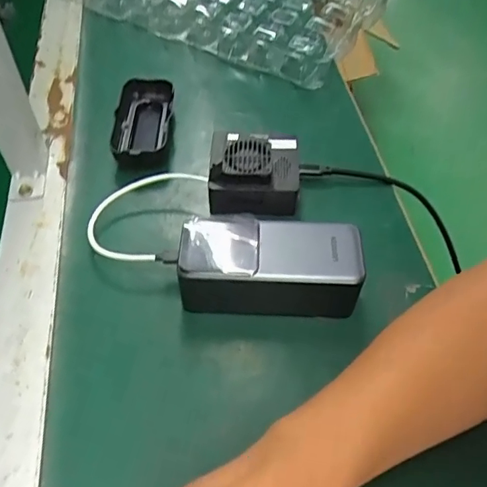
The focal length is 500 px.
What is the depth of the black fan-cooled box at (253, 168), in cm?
43.9
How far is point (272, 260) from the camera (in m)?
0.340
